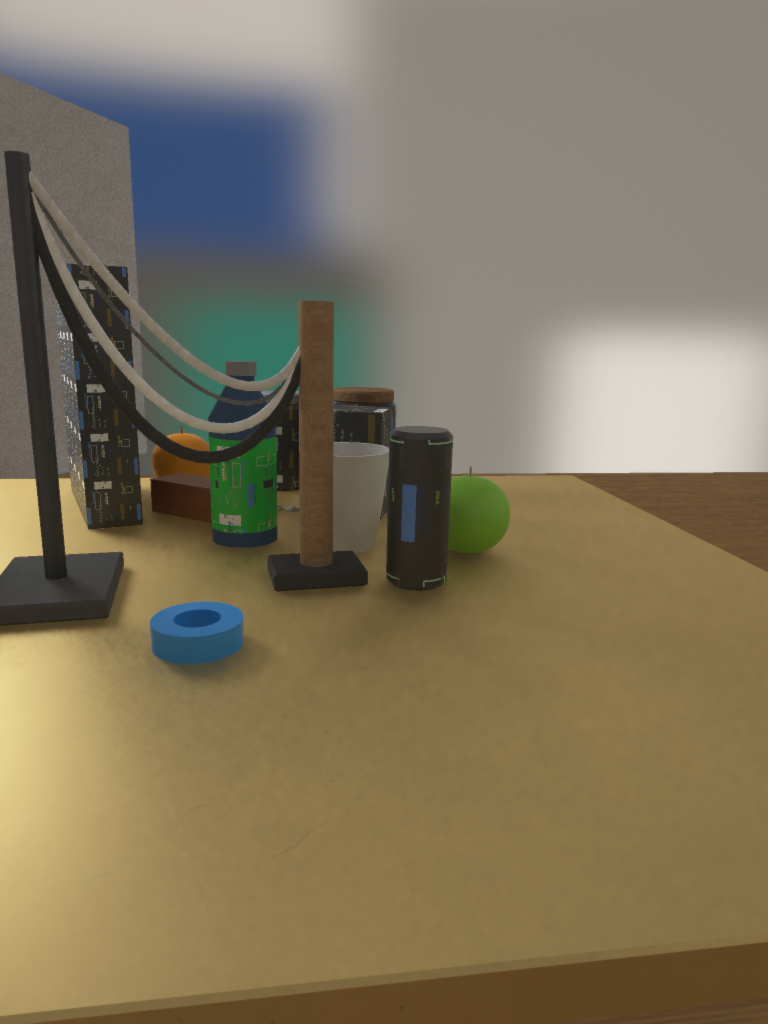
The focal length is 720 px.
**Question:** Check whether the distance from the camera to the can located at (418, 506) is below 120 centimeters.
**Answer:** yes

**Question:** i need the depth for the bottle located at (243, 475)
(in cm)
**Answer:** 70 centimeters

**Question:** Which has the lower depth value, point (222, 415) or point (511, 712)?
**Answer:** point (511, 712)

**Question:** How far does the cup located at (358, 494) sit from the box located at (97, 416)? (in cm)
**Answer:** 29 centimeters

